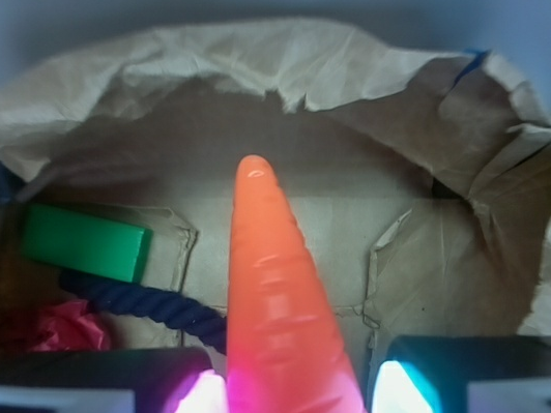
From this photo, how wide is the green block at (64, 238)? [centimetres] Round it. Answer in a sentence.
The width across the green block at (64, 238) works out to 3cm.

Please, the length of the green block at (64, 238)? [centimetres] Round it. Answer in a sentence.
The longest side of the green block at (64, 238) is approximately 6cm.

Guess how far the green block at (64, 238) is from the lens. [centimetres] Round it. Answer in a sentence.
From where the picture was taken, the green block at (64, 238) is about 17cm away.

